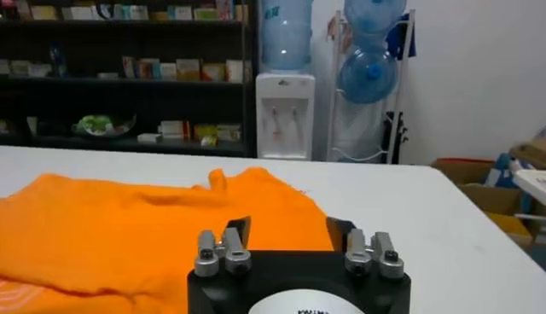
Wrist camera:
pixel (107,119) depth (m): 1.73
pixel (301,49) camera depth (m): 1.42
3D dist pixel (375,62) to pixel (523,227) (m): 1.09
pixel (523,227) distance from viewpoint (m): 1.38
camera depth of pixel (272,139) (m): 1.53
